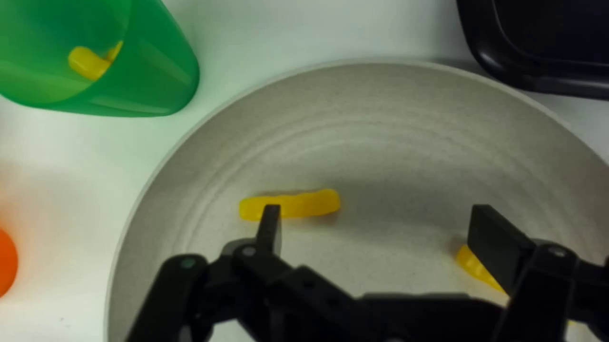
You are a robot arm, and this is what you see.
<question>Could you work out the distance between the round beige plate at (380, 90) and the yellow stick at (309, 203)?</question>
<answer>0.068m</answer>
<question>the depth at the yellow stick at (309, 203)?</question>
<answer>0.183m</answer>
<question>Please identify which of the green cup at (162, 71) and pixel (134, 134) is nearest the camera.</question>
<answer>The green cup at (162, 71)</answer>
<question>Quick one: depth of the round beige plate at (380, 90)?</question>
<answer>0.176m</answer>
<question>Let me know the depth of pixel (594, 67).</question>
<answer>0.151m</answer>
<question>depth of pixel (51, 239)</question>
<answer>0.230m</answer>
